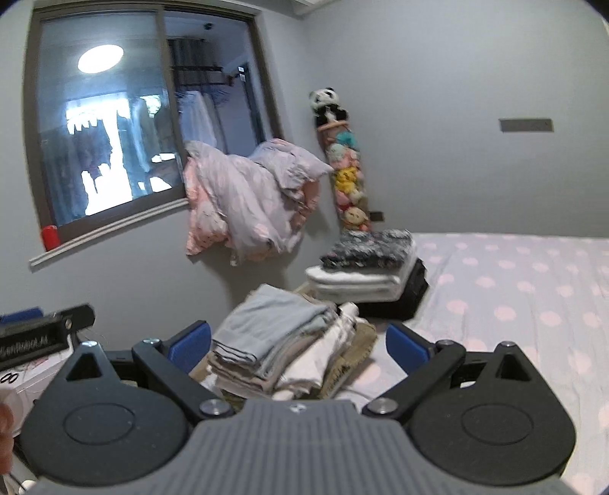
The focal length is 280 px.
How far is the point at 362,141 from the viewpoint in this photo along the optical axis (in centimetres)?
213.3

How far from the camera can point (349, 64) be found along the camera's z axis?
6.292ft

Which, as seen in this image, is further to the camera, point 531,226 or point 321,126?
point 321,126

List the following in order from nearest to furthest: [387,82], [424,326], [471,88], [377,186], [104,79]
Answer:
[424,326]
[104,79]
[471,88]
[387,82]
[377,186]

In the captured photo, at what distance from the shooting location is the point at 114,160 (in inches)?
45.65

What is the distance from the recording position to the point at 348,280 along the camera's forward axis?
73.7 centimetres

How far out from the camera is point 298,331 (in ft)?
1.766

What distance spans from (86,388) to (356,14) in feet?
8.647

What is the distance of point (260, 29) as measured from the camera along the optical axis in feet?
5.582

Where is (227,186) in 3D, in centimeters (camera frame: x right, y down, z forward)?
(-36.4, -34.3, 134.4)

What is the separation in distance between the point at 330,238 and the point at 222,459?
233.3cm

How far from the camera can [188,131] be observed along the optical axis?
213.7 cm

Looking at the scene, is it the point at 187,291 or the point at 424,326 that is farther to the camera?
the point at 187,291

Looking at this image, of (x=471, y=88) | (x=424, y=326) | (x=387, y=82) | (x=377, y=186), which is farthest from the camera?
(x=377, y=186)

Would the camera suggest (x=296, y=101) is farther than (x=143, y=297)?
Yes

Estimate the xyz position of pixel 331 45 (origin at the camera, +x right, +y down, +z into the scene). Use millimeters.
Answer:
(251, -1778, 1924)

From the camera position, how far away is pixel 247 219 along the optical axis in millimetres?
1311

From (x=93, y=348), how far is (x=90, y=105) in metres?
1.585

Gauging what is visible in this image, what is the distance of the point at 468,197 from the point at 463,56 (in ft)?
3.471

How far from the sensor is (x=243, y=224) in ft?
4.323

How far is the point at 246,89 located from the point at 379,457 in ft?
11.683

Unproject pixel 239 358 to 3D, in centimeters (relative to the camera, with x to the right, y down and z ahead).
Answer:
(-11.6, 19.0, 50.2)

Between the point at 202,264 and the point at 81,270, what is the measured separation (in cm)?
66.4
